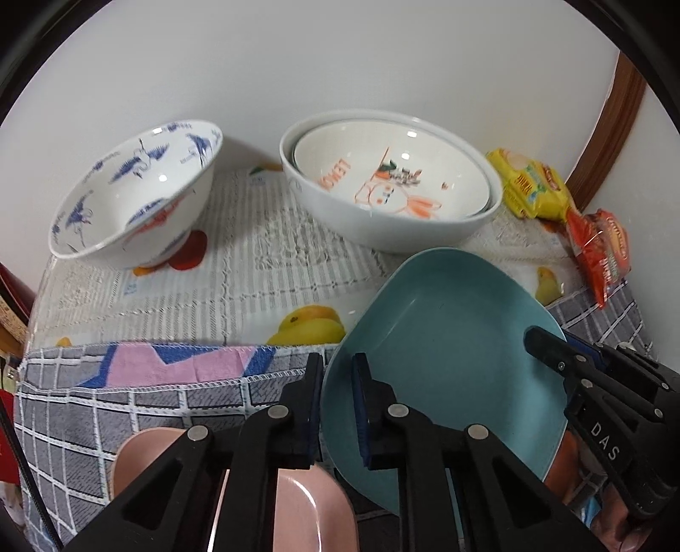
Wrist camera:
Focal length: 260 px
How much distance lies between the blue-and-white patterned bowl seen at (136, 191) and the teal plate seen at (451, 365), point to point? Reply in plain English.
33.1 cm or so.
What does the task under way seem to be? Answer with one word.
Grasping
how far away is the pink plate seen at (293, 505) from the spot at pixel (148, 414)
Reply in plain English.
They're about 10.6 cm apart.
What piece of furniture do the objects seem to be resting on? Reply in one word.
Table
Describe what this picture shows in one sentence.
Black grippers are working around a teal plate and a pink dish on a cloth-covered table, with white patterned bowls and yellow and red snack packets behind them.
